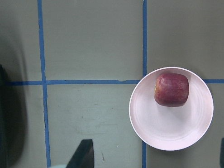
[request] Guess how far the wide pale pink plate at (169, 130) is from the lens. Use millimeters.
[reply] Around 521mm.
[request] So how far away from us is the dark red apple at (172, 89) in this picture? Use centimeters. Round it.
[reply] Depth: 43cm.
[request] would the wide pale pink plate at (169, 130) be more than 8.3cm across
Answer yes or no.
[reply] Yes.
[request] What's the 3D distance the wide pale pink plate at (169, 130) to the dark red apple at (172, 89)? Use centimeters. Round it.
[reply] Approximately 13cm.
